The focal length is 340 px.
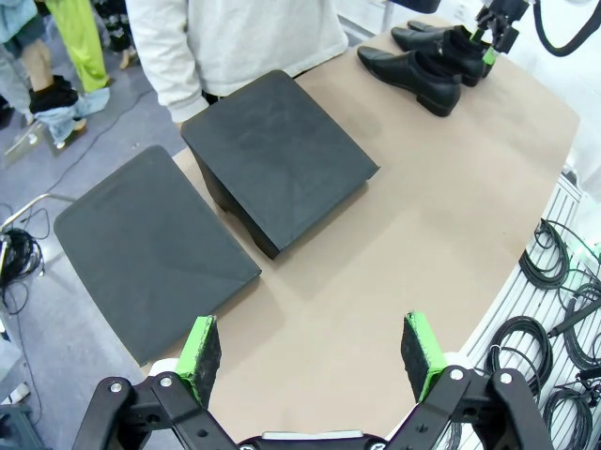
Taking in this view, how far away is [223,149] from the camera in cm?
49.0

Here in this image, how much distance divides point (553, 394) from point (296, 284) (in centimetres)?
62.4

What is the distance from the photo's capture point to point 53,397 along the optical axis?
3.692ft

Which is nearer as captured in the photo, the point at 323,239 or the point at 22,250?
the point at 323,239

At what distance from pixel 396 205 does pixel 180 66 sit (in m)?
0.488

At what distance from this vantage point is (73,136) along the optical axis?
1802 mm

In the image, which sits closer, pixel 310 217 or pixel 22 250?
pixel 310 217

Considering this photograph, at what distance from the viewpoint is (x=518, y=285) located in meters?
0.654

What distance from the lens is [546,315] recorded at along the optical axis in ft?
2.020

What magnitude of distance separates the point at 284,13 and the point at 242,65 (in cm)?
13.6

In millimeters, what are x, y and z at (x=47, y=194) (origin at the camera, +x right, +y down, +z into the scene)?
(-1446, -195, 1551)

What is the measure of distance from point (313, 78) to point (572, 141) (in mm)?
696

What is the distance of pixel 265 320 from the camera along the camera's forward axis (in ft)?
1.582

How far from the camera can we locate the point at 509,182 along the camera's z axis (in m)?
0.598

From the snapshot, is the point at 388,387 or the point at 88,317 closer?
the point at 388,387

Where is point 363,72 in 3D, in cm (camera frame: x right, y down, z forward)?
(14.7, -36.3, 72.4)

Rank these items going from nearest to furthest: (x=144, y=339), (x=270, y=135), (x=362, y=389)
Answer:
(x=144, y=339), (x=362, y=389), (x=270, y=135)

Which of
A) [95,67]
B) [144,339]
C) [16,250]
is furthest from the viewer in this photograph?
[95,67]

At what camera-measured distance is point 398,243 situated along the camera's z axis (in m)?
0.538

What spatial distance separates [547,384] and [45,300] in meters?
1.977

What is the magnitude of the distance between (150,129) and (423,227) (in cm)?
175.6

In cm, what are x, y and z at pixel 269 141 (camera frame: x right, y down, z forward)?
(-4.8, -13.5, 50.9)

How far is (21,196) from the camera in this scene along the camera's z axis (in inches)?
63.22
